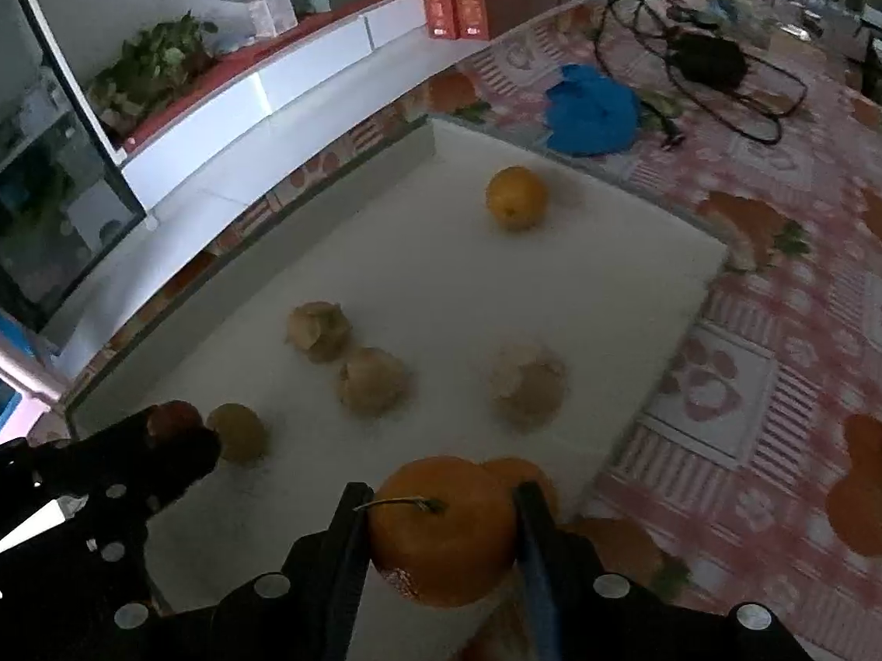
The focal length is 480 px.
With a depth crop keeping only points farther than some threshold, which of the orange near (442, 540) or the small brownish fruit near (238, 432) could be kept while the other is removed?
[A] the small brownish fruit
[B] the orange
Answer: A
Towing the small brownish fruit near (238, 432) and the orange near (442, 540) away from the lens together, is the small brownish fruit near (238, 432) the trailing one?
[A] no
[B] yes
Answer: A
Would a gripper entering from the left border of the photo reach the small brownish fruit near (238, 432) sooner than one entering from the right border?
[A] no
[B] yes
Answer: B
To make the centring error on the small brownish fruit near (238, 432) worse, should the camera be rotated right or left?
[A] right
[B] left
Answer: A
